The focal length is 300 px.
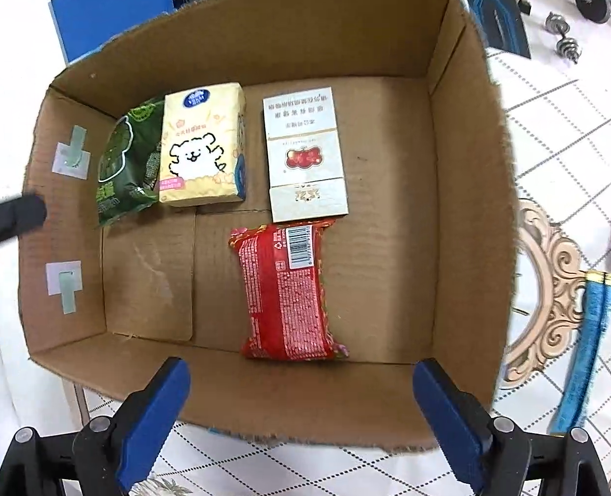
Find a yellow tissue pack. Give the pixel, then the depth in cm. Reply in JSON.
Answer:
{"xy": [201, 151], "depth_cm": 20.2}

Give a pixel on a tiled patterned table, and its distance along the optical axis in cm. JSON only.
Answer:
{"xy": [327, 479], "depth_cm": 23.2}

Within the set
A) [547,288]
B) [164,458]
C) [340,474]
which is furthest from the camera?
[164,458]

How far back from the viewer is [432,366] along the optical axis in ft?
0.319

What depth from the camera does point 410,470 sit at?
219 mm

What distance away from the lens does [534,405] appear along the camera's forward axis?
0.199 meters

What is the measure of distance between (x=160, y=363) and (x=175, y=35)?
248 mm

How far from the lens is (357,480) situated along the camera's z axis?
8.95 inches

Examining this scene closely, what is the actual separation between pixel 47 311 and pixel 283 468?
0.893 ft

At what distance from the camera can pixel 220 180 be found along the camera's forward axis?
0.671 feet

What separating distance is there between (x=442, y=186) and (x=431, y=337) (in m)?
0.114

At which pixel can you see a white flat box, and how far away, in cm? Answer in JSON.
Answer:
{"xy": [305, 151], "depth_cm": 21.7}

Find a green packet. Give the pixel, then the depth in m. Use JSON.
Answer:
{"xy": [125, 165], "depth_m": 0.204}

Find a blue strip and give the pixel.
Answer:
(589, 352)

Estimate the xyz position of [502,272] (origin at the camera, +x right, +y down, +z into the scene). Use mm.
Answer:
(90, 9, 117)

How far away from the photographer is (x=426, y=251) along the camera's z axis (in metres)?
0.214

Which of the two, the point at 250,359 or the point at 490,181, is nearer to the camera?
the point at 490,181

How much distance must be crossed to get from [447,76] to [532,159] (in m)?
0.118

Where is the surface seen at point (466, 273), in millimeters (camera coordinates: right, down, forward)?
(94, 13, 159)

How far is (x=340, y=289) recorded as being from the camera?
0.225 metres

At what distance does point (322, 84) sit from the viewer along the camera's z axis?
0.229 metres

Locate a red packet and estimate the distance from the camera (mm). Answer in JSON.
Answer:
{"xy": [285, 288], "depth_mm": 204}
